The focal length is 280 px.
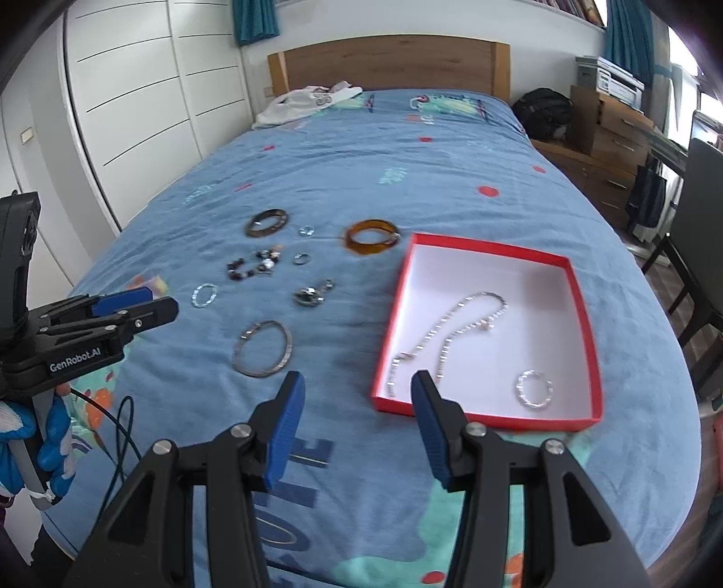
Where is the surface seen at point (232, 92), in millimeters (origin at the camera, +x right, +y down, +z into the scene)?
(-881, -1495, 1374)

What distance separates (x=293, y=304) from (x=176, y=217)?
47.9 centimetres

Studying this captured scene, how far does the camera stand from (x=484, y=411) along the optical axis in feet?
0.698

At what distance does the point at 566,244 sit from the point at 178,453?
488 millimetres

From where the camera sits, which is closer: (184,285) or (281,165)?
(184,285)

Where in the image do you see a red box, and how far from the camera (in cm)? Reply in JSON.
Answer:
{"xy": [579, 309], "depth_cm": 22.4}

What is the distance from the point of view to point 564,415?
0.615ft

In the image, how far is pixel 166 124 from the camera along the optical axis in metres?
0.971

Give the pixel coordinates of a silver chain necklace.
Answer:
(452, 335)

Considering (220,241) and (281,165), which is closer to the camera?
(220,241)

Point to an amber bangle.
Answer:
(373, 236)

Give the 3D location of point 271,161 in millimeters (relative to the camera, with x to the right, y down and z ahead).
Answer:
(-247, -411, 696)

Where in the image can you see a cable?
(118, 434)

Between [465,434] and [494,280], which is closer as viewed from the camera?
[465,434]

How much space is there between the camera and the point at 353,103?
115.3 centimetres

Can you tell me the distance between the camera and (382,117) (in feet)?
3.270

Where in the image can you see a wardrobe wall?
(136, 91)

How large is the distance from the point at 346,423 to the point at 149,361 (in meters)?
0.274

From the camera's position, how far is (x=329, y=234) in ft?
1.317

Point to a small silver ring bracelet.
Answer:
(534, 388)

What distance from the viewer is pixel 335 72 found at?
4.300ft

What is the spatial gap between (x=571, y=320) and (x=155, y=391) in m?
0.485

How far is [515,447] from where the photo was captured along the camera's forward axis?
66 millimetres
